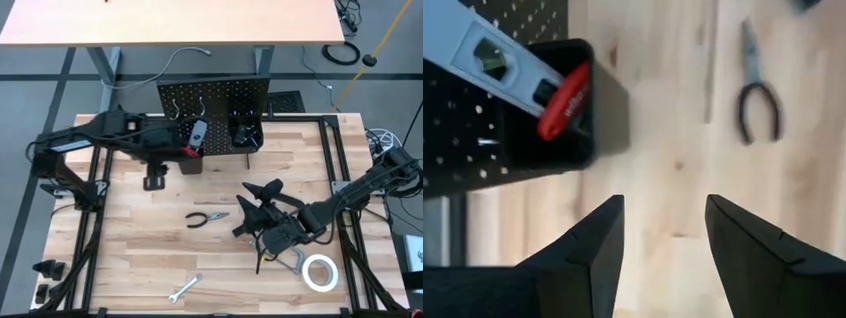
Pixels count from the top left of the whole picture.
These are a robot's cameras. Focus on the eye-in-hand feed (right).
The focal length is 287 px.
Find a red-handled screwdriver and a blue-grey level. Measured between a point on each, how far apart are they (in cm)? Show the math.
Red-handled screwdriver: pixel (564, 101), depth: about 22.2 cm
Blue-grey level: pixel (465, 44), depth: about 17.5 cm
Difference in the image plane: about 5.5 cm
Depth difference = 22.2 - 17.5 = 4.7 cm
Total distance = sqrt(difference in the image plane^2 + depth difference^2) = sqrt(5.5^2 + 4.7^2) = 7.2 cm
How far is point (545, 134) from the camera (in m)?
0.226
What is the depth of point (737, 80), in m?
0.372
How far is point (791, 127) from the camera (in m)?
0.365
